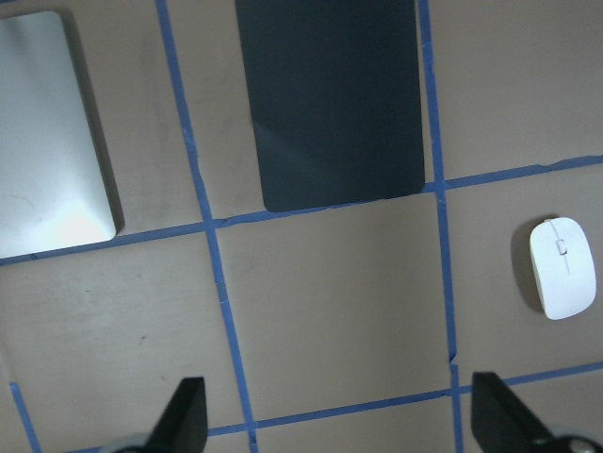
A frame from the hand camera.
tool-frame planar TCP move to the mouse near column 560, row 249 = right: 0.249 m, up: 0.003 m
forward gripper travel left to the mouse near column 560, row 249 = 0.288 m
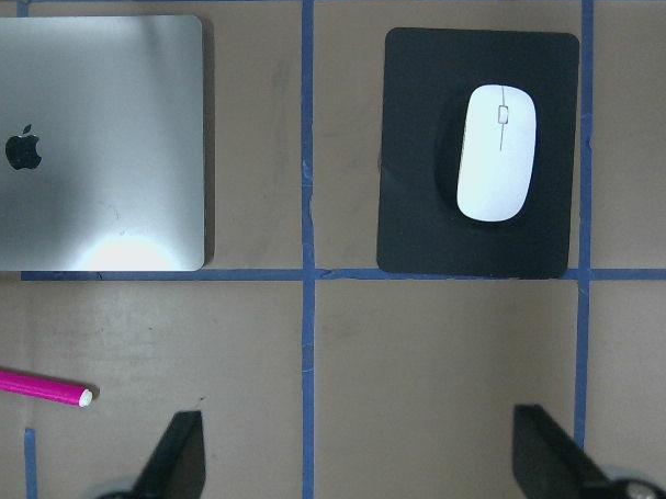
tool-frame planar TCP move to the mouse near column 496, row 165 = right: 0.133 m, up: 0.086 m
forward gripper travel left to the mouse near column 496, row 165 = 0.265 m
